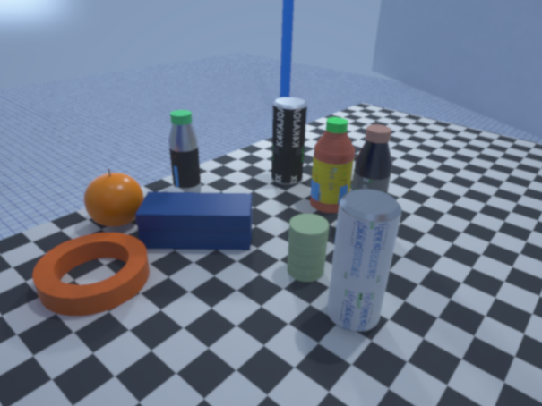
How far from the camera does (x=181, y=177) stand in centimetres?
61.0

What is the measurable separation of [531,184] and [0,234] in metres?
2.121

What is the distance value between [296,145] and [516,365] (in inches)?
15.77

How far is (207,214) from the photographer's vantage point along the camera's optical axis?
0.486 m

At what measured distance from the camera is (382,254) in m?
0.348

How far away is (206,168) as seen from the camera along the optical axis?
718mm

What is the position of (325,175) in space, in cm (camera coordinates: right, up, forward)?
(7.7, 3.8, 56.7)

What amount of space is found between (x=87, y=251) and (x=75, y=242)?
1.6cm

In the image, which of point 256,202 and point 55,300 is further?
point 256,202

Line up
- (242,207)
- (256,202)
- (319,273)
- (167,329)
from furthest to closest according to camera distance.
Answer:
(256,202)
(242,207)
(319,273)
(167,329)

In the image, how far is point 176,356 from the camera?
368 millimetres

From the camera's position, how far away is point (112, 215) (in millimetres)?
516

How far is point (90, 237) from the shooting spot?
1.592ft

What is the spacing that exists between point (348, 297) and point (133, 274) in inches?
8.78

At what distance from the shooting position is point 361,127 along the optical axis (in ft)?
3.063

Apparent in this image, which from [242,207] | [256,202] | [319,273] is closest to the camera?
[319,273]

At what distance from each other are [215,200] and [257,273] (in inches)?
4.31

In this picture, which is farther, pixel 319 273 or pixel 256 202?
pixel 256 202

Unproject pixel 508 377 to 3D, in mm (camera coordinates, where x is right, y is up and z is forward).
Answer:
(208, -153, 353)

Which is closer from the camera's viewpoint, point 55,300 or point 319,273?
point 55,300

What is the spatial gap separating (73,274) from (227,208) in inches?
7.44

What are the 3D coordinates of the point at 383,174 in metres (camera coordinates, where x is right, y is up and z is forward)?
(0.139, 0.035, 0.498)

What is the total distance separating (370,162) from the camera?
1.618 ft
